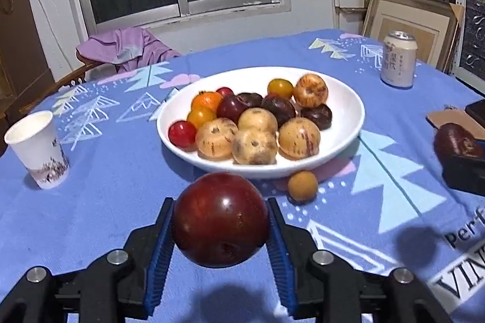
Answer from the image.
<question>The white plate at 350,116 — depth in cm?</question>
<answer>30.8 centimeters or so.</answer>
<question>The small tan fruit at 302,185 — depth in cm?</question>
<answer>23.0 centimeters or so.</answer>
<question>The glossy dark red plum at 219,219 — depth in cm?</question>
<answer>9.5 centimeters or so.</answer>
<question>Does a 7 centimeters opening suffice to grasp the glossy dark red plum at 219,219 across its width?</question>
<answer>Yes</answer>
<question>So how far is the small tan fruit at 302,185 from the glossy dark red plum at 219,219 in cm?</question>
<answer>Just about 15.3 centimeters.</answer>
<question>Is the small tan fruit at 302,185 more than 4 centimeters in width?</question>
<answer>No</answer>
